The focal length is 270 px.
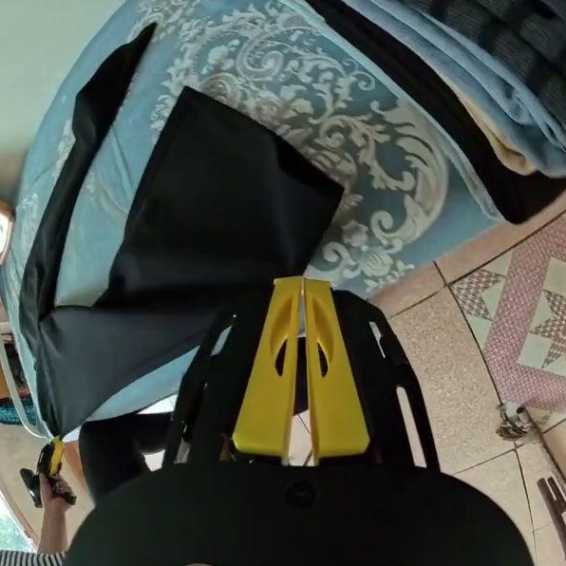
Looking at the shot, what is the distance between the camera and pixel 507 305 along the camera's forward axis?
0.695m

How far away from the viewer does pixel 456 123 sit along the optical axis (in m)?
0.163

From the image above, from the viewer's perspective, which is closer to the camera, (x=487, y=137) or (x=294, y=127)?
(x=487, y=137)

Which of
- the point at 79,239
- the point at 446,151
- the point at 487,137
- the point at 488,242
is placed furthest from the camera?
the point at 488,242

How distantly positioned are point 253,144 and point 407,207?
196 millimetres

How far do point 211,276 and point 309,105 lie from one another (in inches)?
9.51

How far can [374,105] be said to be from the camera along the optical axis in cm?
24.4

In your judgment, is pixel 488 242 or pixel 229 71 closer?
pixel 229 71

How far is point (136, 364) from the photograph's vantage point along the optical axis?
0.454 meters

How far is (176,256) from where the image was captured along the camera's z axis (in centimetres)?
35.8

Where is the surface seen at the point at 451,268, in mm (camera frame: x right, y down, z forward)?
(557, -53, 776)

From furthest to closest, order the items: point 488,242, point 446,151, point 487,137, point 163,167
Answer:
point 488,242
point 163,167
point 446,151
point 487,137

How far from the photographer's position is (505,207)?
0.157m

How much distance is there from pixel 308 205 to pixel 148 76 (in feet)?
1.547

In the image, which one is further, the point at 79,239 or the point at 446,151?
the point at 79,239

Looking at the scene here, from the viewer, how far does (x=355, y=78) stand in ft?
0.821

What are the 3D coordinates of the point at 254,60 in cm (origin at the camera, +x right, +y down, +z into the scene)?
(-4.7, -31.8, 30.7)

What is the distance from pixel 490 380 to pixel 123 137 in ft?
4.139

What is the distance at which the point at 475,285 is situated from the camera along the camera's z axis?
2.436 ft

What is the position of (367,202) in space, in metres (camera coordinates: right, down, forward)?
(0.083, -0.081, 0.253)

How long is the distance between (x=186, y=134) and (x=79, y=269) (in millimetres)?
432

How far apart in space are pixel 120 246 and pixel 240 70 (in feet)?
1.131

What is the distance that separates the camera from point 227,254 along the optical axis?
32.2 centimetres
